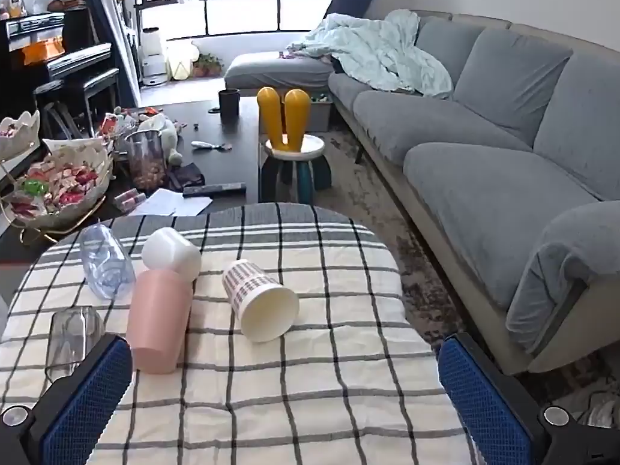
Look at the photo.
A puck slides from the pink cup at 161,305 horizontally toward the right border of the image. Will it go over the image's central vertical line?
Yes.

If this image had been mistakenly mirrored left-to-right, on which side of the pink cup at 161,305 would the white cup at 267,307 appear, right or left?
Left.

